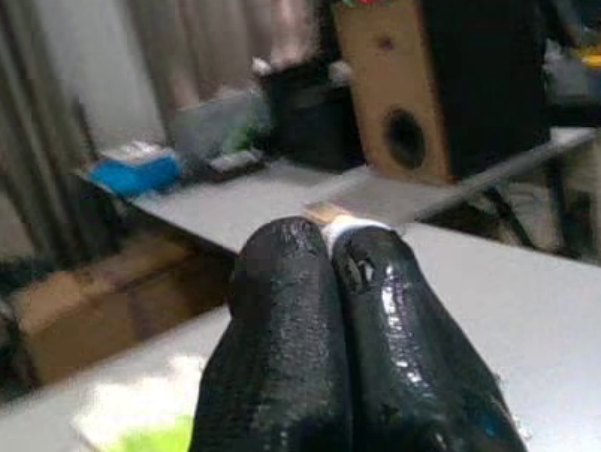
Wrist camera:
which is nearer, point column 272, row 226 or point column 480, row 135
It's point column 272, row 226.

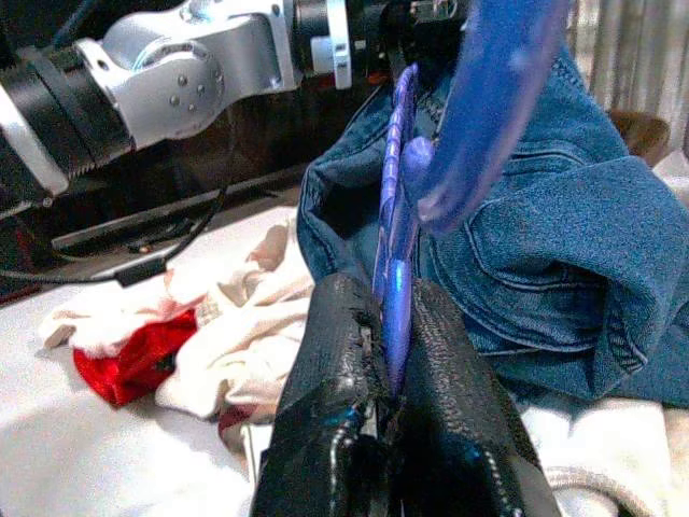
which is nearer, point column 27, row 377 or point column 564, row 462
It's point column 564, row 462.

